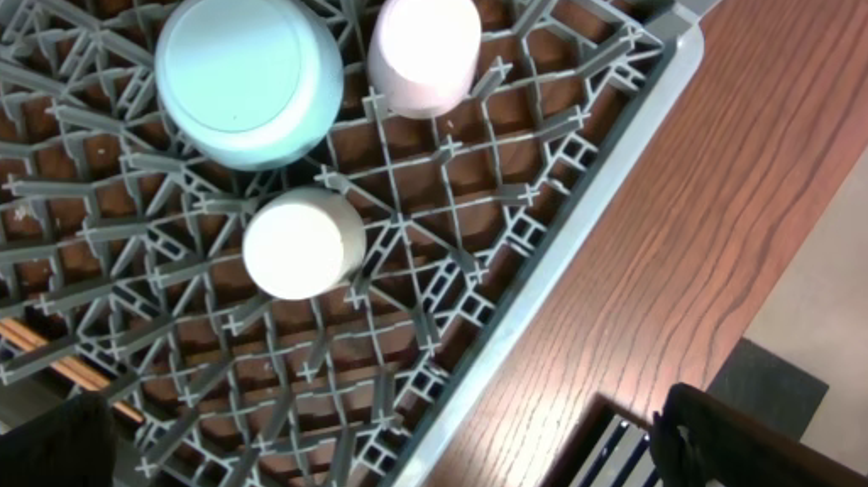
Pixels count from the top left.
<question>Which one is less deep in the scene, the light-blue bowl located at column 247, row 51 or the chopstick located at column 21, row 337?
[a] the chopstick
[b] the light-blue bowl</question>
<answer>b</answer>
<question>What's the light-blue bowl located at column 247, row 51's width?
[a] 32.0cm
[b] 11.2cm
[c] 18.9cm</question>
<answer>b</answer>
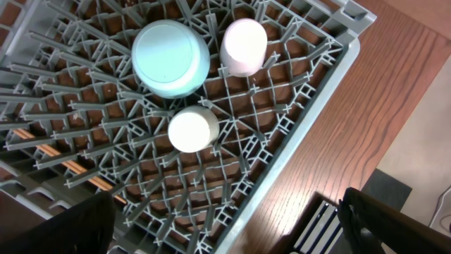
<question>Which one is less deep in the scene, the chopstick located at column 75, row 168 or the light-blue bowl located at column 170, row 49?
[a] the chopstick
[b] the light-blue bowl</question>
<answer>b</answer>
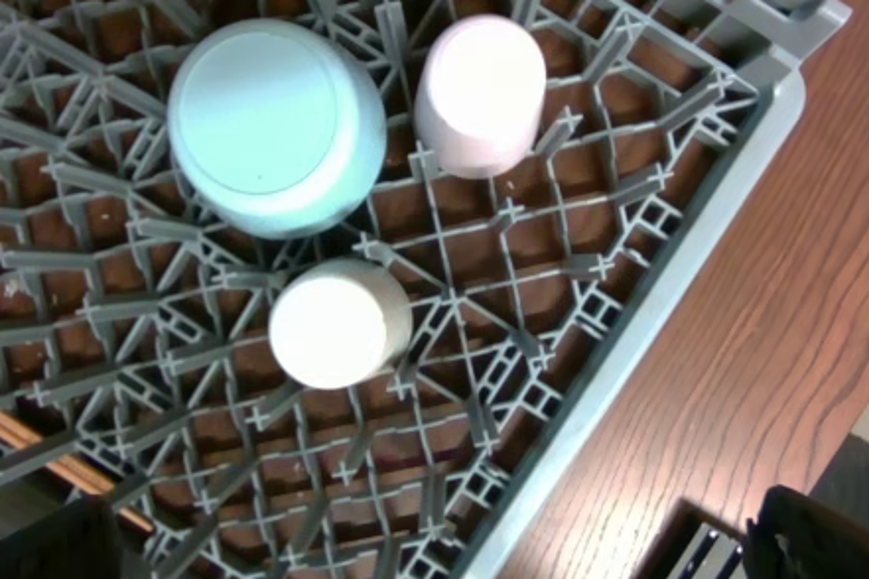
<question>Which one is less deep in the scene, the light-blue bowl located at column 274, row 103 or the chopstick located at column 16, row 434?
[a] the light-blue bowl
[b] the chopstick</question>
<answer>a</answer>
